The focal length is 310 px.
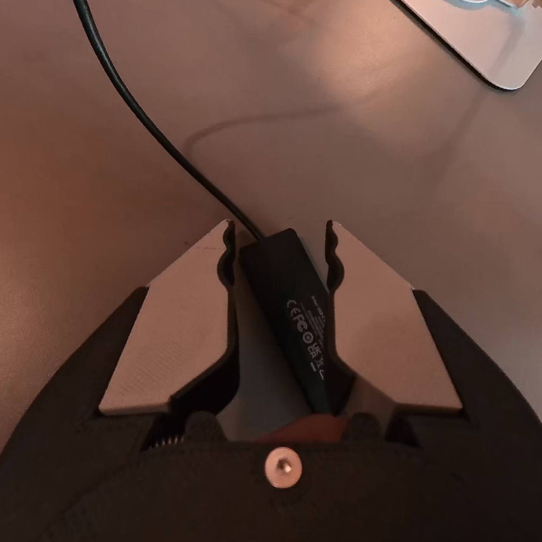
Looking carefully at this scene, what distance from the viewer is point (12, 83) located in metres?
0.154

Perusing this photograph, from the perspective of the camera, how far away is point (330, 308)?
88 mm

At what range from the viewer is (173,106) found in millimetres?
171

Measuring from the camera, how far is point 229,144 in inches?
6.84

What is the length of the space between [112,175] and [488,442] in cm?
17.2

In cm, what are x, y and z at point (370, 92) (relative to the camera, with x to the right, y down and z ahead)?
(7.0, -12.6, 20.8)

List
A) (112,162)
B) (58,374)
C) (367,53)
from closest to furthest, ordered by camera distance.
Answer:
(58,374), (112,162), (367,53)

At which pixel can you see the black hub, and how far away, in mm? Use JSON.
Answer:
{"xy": [292, 292], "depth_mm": 153}

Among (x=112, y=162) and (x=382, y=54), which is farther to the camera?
(x=382, y=54)

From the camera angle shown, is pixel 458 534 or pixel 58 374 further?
pixel 58 374

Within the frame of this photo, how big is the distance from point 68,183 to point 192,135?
6.6 cm

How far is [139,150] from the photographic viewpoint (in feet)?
0.529

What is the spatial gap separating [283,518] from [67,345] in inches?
4.86

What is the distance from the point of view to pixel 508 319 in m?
0.190

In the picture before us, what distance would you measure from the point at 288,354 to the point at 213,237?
0.067 metres

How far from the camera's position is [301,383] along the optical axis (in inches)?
5.83

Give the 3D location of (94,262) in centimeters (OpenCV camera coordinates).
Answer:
(-7.9, -0.5, 14.4)

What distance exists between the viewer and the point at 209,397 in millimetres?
71
